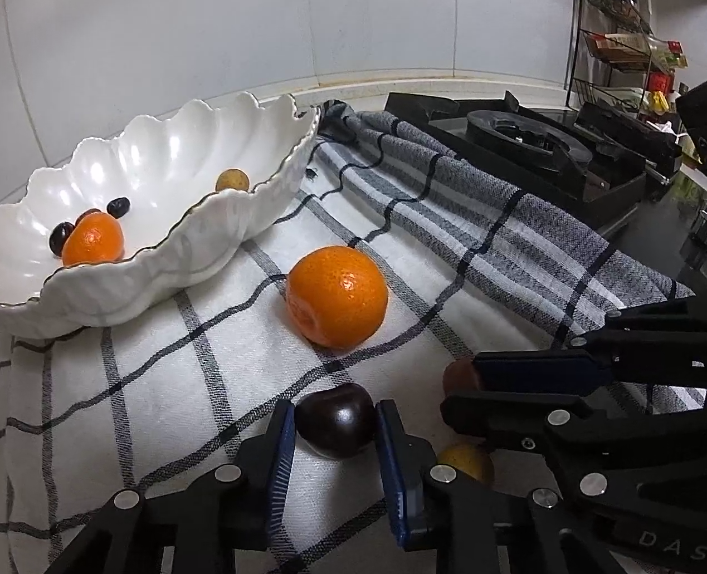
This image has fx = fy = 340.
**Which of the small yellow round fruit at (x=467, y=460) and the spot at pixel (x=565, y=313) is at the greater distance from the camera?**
the spot at pixel (x=565, y=313)

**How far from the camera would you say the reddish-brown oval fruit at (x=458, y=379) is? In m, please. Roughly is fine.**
0.13 m

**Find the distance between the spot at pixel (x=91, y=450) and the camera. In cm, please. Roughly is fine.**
11 cm

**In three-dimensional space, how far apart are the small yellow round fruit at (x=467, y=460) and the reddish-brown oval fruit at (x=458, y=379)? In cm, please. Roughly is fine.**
3 cm

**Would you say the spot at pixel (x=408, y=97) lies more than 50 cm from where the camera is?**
no

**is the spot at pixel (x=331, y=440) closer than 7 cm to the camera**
no

